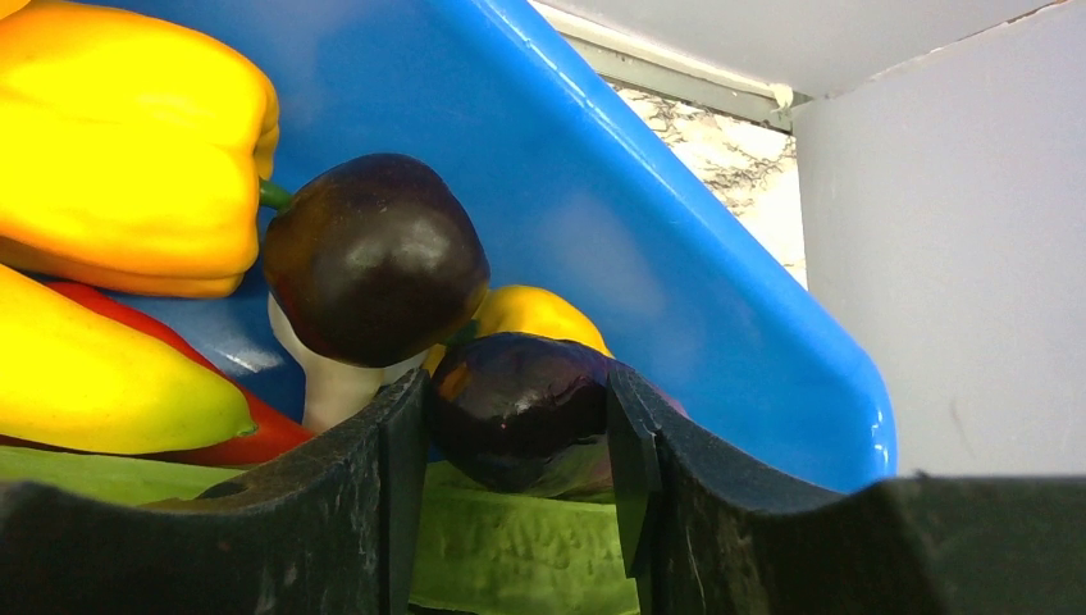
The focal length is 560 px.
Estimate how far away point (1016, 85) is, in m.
0.358
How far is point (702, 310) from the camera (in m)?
0.198
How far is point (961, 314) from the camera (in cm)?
38.5
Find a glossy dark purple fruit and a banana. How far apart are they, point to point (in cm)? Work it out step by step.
Glossy dark purple fruit: pixel (518, 390), depth ≈ 13.2 cm
Banana: pixel (103, 391), depth ≈ 11.9 cm
Gap across the image ≈ 9.0 cm
Depth gap = 13.2 - 11.9 = 1.3 cm
Total distance = √(gap across the image² + depth gap²) = √(9.0² + 1.3²) = 9.1 cm
